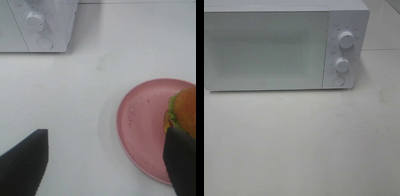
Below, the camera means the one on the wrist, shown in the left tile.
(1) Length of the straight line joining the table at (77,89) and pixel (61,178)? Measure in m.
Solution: roughly 0.186 meters
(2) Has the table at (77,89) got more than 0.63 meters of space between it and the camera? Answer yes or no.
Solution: no
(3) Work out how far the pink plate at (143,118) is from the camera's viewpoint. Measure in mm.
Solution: The camera is 399 millimeters from the pink plate at (143,118).
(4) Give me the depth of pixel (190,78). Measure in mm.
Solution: The depth is 454 millimeters.
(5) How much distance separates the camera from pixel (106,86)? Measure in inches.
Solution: The camera is 17.9 inches from pixel (106,86).
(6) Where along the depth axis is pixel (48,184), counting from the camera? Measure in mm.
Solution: Pixel (48,184) sits about 343 millimeters away.
